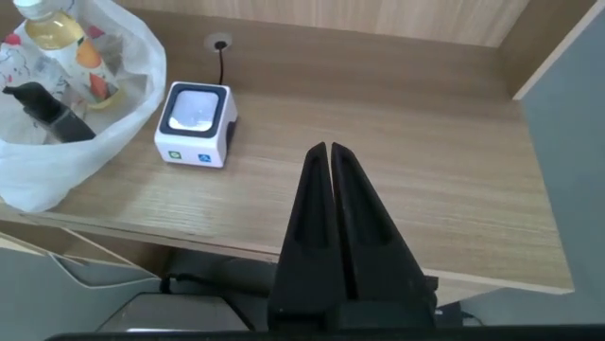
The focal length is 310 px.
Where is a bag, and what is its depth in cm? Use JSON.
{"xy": [44, 170], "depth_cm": 40.6}
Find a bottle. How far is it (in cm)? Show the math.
Location: (55, 32)
Edges: (54, 58), (84, 33)
Size in pixels = √((84 - 54)² + (58 - 33)²) = 39 px
Physical size ≈ 5.8 cm
Depth = focal length × physical size / size in pixels = 310 × 5.8 / 39 = 46.1 cm
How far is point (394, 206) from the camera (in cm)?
44.7
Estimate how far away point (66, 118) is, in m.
0.41
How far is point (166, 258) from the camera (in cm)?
103.5
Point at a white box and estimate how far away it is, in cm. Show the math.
Location: (198, 119)
Edges: (191, 163), (200, 83)
Size in pixels = √((200 - 191)² + (163 - 83)²) = 81 px
Physical size ≈ 12.0 cm
Depth = focal length × physical size / size in pixels = 310 × 12.0 / 81 = 45.9 cm
